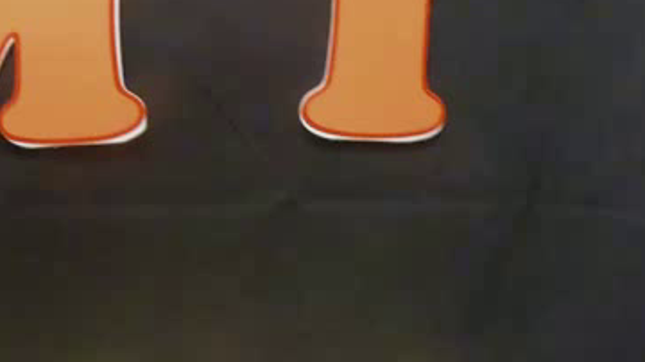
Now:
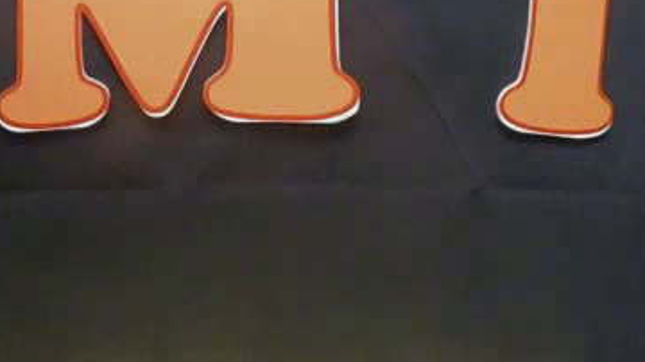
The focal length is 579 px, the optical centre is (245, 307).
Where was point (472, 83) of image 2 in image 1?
[271, 91]
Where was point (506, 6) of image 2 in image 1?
[308, 7]
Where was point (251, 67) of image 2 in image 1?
[39, 93]
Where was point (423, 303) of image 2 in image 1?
[246, 321]
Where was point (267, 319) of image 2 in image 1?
[88, 339]
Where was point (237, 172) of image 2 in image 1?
[42, 195]
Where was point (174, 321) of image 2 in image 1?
[2, 341]
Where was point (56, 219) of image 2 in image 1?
out of view
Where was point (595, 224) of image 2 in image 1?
[436, 232]
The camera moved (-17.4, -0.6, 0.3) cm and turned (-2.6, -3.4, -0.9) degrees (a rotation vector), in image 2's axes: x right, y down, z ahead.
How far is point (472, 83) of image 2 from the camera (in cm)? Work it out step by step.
In image 1: (271, 91)
Lens distortion: too large to triangulate
Depth by eye ≈ 52.9 cm
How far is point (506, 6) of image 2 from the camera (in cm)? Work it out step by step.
In image 1: (308, 7)
Lens distortion: too large to triangulate
Depth by eye ≈ 48.2 cm
